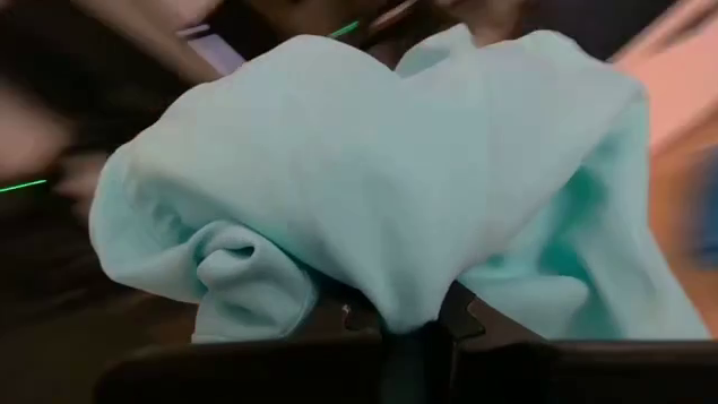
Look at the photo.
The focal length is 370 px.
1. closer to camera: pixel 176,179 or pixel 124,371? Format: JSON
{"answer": "pixel 124,371"}
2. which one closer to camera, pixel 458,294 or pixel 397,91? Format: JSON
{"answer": "pixel 458,294"}
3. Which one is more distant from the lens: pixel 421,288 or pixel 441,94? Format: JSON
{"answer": "pixel 441,94"}
